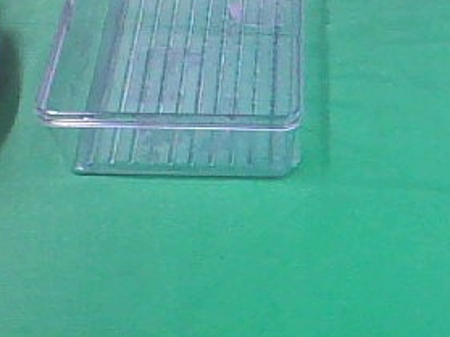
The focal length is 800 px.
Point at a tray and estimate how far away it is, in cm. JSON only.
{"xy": [184, 79], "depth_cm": 47.3}
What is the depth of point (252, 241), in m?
0.405
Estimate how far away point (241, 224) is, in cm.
41.0
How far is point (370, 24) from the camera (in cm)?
50.4
